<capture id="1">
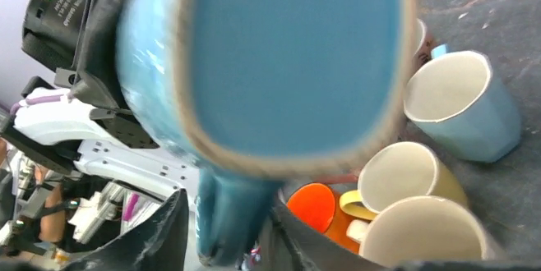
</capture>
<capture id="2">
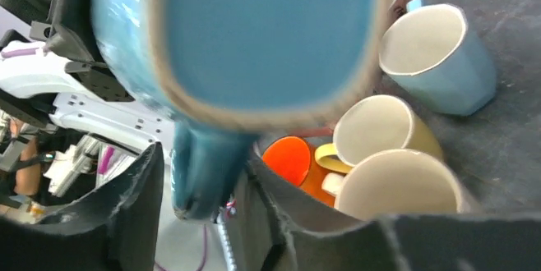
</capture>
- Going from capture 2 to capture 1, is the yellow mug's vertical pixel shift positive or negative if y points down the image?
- positive
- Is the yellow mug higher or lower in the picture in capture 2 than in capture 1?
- higher
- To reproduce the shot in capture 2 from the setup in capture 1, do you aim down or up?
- down
